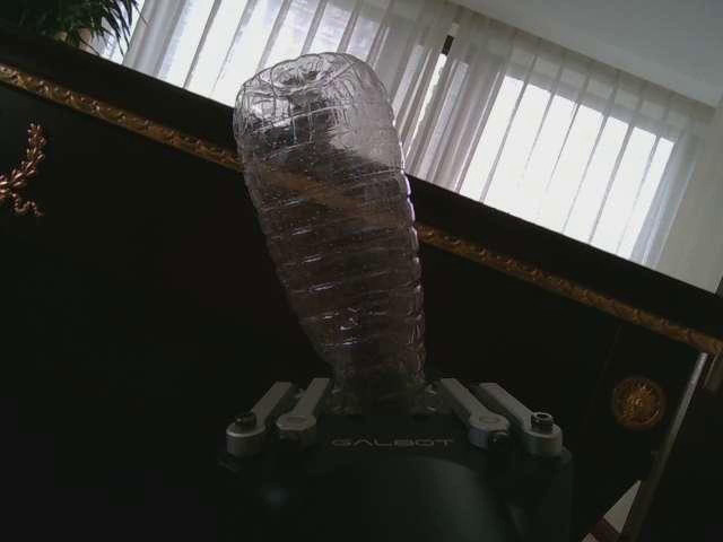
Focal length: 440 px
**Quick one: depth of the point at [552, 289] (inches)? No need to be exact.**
14 in

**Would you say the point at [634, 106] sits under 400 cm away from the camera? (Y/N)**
Y

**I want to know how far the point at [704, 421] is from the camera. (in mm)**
1614 mm

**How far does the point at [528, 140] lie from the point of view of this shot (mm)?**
2644 mm

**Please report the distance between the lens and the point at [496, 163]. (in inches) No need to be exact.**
104 in

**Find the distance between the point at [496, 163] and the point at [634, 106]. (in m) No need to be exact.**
0.92 m

